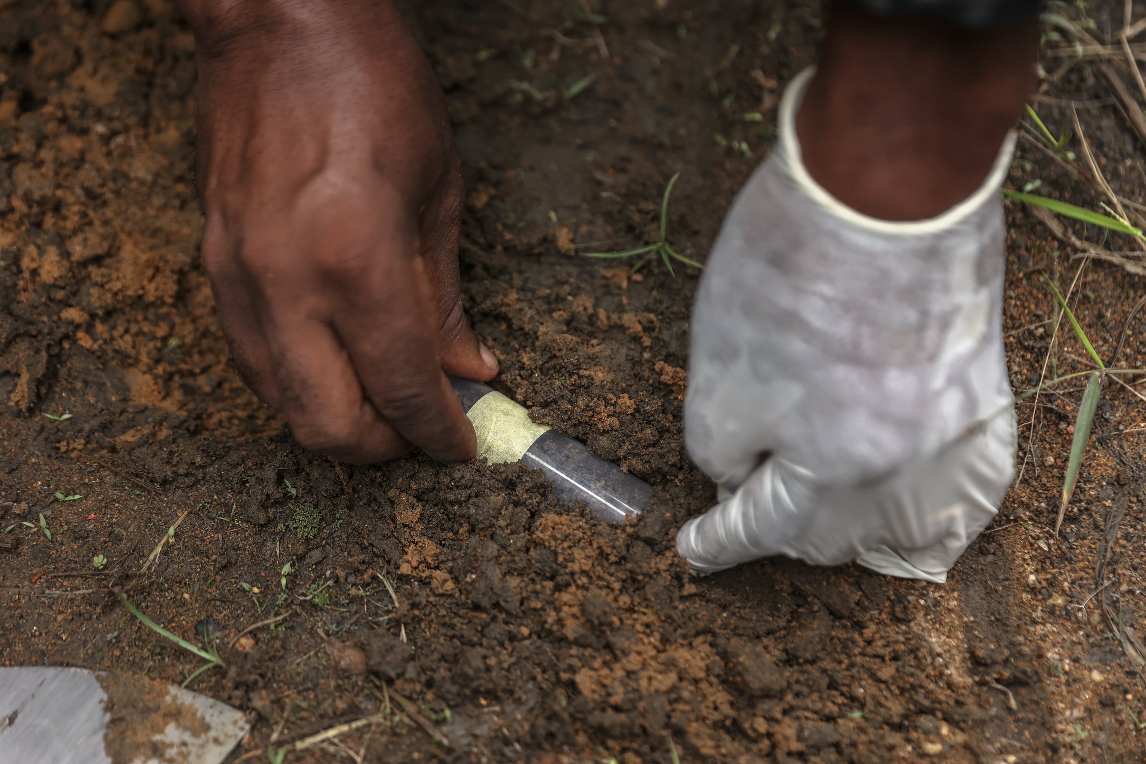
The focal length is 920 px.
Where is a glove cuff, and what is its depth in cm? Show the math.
Pixel: (858, 218)
Edge pixels: (778, 144), (978, 209)
Size in the image = √((978 - 778)² + (209 - 144)²) = 210 px
Physical size ≈ 5.8 cm
Distance = focal length · physical size / size in the image = 920 · 5.8 / 210 = 25.4 cm
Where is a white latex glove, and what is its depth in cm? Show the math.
Pixel: (848, 377)
Edge pixels: (810, 71), (845, 559)
Size in the image = √((845 - 810)² + (559 - 71)²) = 489 px
Physical size ≈ 14.2 cm
Distance = focal length · physical size / size in the image = 920 · 14.2 / 489 = 26.7 cm
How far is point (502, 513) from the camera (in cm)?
32.8
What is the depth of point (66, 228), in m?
0.390
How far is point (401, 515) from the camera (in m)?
0.332
